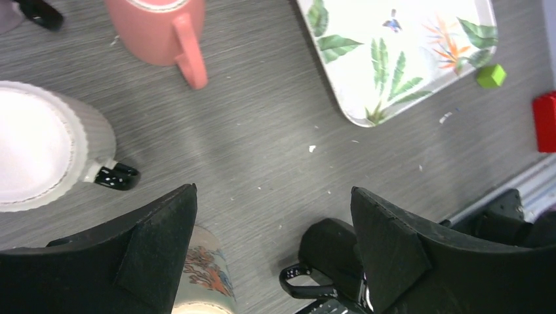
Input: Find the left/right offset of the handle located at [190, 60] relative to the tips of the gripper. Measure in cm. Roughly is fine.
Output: 7 centimeters left
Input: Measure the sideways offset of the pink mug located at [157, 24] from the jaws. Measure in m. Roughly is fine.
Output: 0.09 meters left
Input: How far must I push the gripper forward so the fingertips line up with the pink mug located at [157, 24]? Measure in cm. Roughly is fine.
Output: 13 centimeters
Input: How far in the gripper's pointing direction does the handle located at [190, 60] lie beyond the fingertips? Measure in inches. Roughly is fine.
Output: 5 inches
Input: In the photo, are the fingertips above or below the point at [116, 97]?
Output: below
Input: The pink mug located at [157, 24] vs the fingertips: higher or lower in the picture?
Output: higher
